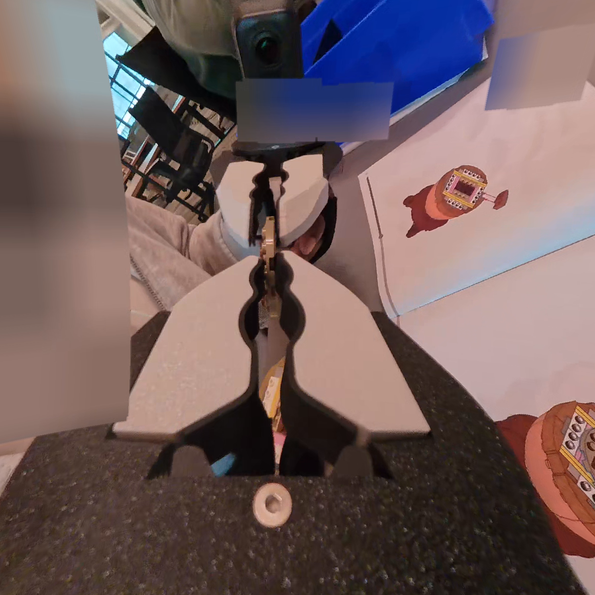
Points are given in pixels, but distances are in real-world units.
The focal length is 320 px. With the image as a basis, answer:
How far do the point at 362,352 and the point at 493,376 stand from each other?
0.153 meters

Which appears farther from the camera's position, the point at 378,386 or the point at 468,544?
the point at 378,386

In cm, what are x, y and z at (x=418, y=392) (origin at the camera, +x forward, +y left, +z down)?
(7.4, -2.6, 2.1)

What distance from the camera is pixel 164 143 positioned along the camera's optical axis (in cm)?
227.3

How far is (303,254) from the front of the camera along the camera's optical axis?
24.0 cm

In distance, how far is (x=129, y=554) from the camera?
44 mm

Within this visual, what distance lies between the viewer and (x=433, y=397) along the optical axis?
0.242 feet

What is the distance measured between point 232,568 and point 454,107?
15.09 inches

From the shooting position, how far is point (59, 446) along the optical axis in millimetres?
59

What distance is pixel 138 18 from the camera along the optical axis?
3.520m

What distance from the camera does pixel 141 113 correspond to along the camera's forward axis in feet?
6.983

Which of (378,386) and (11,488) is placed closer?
(11,488)

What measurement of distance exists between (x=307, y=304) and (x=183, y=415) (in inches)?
1.83

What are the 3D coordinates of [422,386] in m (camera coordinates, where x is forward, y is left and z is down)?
(0.076, -0.028, 0.020)

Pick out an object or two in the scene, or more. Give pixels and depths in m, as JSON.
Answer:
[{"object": "instruction sheet", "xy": [513, 273], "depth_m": 0.213}, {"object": "blue parts bin", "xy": [410, 25], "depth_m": 0.282}]

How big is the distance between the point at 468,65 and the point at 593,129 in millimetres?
153

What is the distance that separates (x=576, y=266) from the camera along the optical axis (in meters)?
0.192

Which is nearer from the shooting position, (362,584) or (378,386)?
(362,584)
